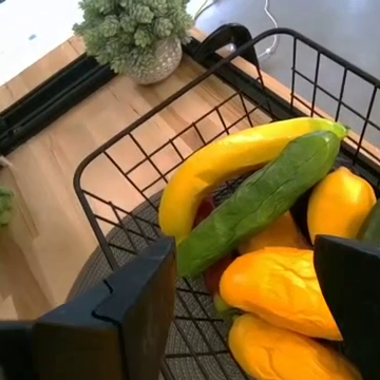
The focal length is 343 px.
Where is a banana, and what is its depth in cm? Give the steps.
Location: (235, 163)
Edges: (158, 220), (283, 120)
Apparent size = sqrt((283 - 158)**2 + (220 - 120)**2) = 160 px
Real size ~ 14.0 cm
Depth = focal length * real size / apparent size = 343 * 14.0 / 160 = 30.0 cm
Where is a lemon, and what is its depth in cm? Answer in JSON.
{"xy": [343, 206], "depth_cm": 23.6}
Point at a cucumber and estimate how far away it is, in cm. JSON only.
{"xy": [267, 200], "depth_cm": 24.7}
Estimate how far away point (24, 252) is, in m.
0.411
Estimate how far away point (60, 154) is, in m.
0.481
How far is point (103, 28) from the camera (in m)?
0.397
